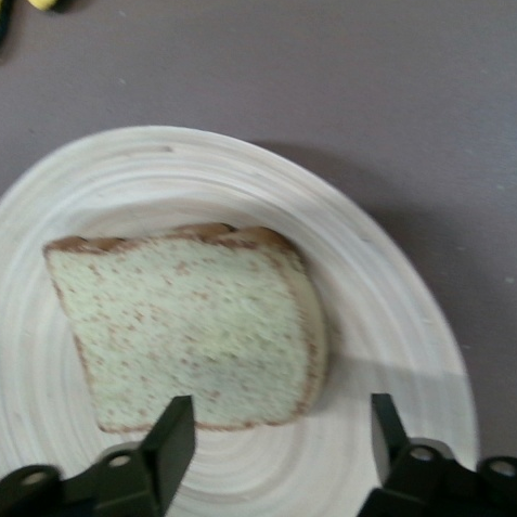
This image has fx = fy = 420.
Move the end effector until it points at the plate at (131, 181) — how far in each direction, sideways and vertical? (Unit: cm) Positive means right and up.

[-8.2, +9.3]

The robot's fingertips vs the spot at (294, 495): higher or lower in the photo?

higher

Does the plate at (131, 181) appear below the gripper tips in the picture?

no

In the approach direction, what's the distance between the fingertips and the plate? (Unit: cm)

6.8

